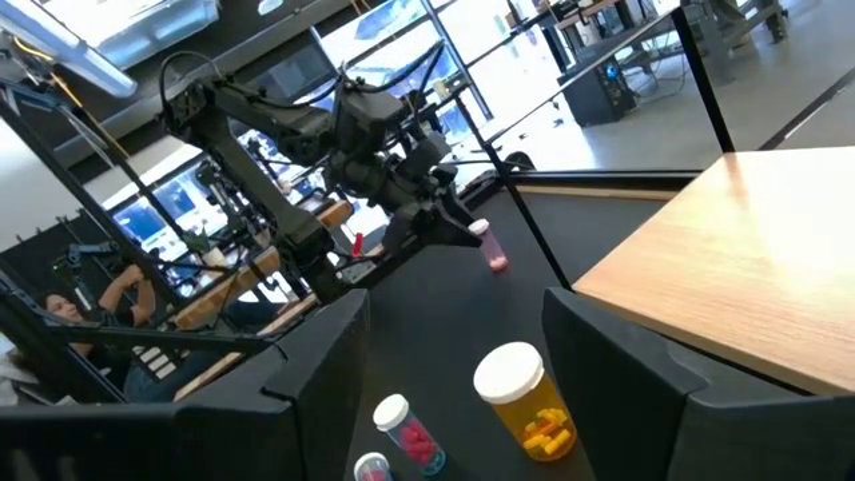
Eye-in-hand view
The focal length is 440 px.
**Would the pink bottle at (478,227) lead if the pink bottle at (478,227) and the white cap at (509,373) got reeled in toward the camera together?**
no

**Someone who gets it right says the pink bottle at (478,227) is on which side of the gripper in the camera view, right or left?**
right

